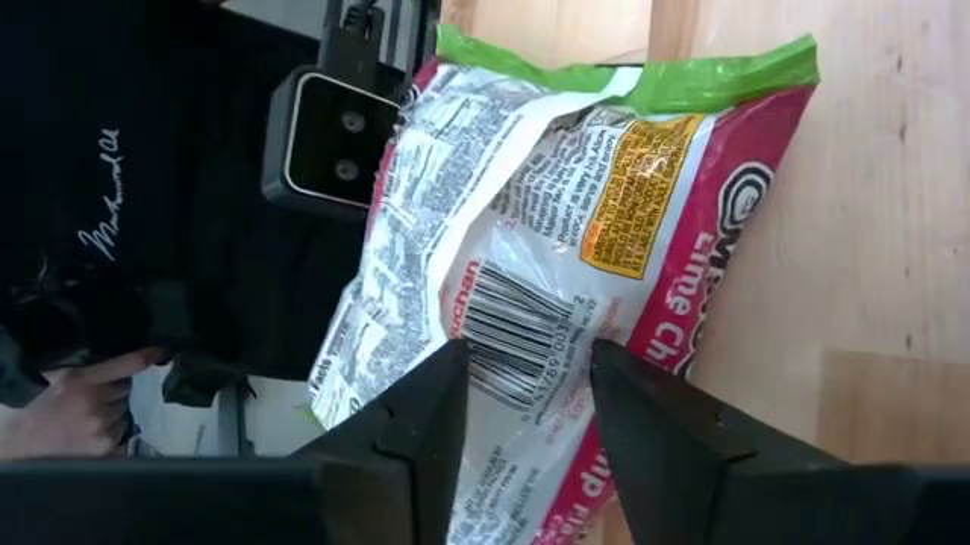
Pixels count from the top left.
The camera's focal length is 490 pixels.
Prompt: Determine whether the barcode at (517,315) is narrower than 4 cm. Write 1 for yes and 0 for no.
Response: 1

